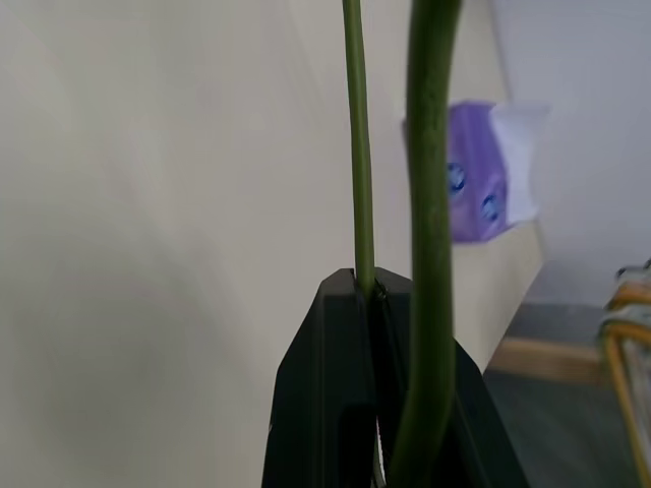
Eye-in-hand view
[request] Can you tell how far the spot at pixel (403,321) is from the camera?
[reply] 7.0 cm.
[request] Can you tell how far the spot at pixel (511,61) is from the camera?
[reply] 55.2 cm.
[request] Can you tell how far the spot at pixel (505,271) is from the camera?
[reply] 52.0 cm.
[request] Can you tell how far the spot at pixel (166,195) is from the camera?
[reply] 19.6 cm.
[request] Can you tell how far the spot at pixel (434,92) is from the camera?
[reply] 6.2 cm.
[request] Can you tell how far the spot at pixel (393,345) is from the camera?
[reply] 6.8 cm.
